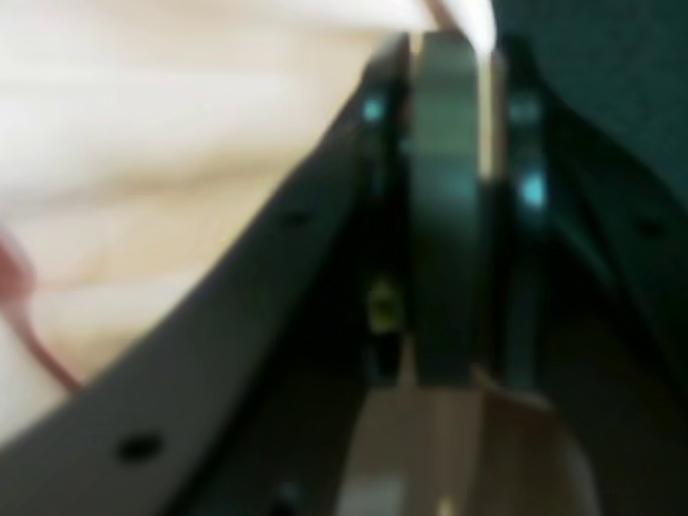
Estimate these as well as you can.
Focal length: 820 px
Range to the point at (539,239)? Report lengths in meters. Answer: around 0.087 m
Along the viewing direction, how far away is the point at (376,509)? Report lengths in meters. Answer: around 0.116 m
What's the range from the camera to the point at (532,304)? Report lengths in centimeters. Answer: around 9.2 cm
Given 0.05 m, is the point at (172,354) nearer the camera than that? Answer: no
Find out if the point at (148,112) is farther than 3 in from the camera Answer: yes
